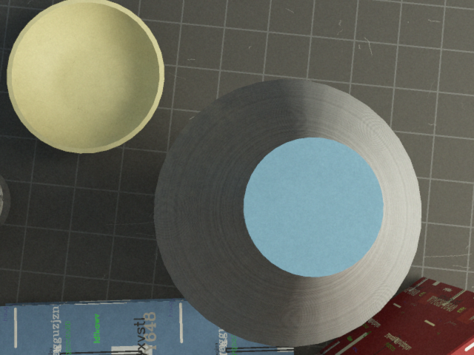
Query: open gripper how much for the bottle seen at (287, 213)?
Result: ~8.6 cm
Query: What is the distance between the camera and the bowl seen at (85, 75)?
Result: ~46.0 cm
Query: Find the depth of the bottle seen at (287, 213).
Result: ~14.7 cm
